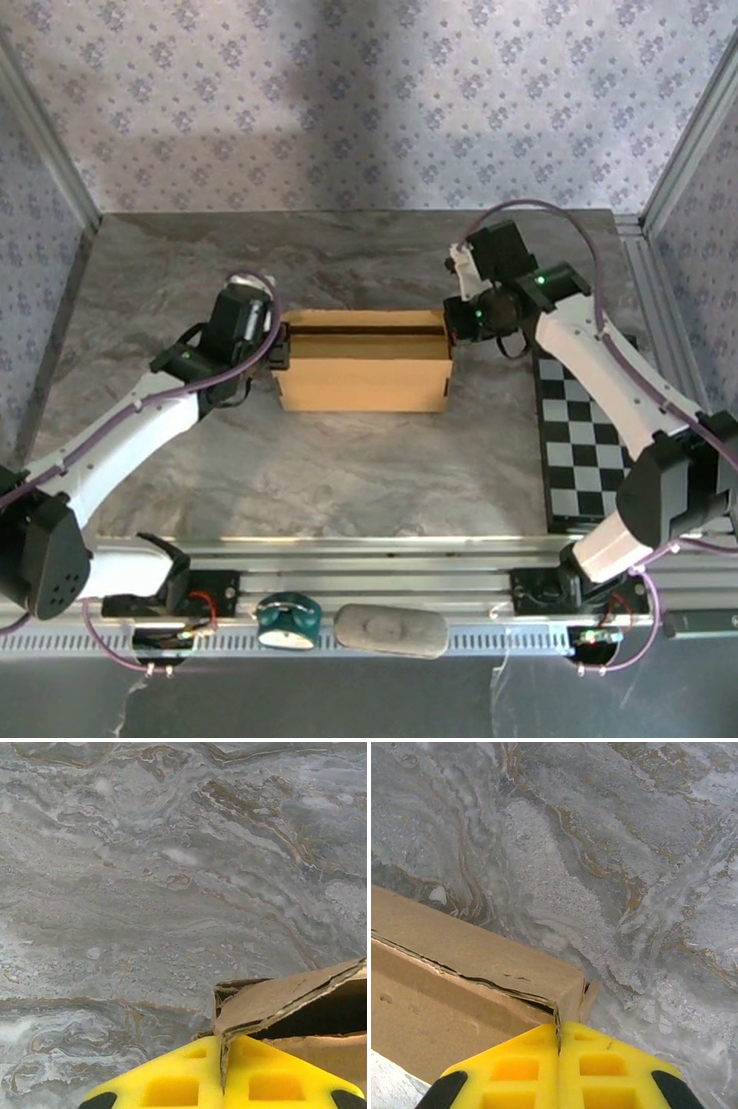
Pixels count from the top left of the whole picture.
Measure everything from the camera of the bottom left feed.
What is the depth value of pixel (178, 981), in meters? Relative to the camera, pixel (178, 981) sits at a depth of 0.272m.
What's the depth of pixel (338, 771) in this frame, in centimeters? Pixel (338, 771) is at a depth of 35.7cm.
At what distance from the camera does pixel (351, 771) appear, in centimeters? The distance from the camera to pixel (351, 771) is 35.7cm.
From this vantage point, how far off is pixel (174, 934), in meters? From the lens, pixel (174, 934) is about 0.287m away.
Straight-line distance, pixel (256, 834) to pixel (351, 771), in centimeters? In the real scene, pixel (256, 834) and pixel (351, 771) are separated by 14.4cm, point to point.
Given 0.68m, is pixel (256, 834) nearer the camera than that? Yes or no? yes
